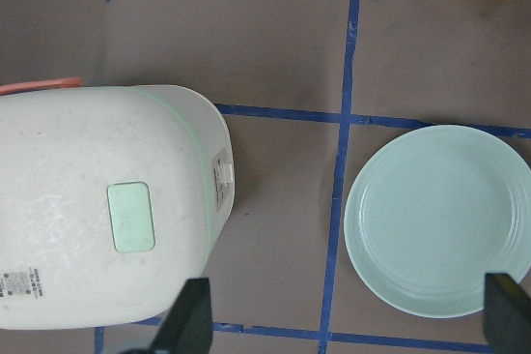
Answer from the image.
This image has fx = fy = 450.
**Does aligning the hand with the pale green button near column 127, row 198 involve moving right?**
no

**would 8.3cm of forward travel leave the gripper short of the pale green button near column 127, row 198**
yes

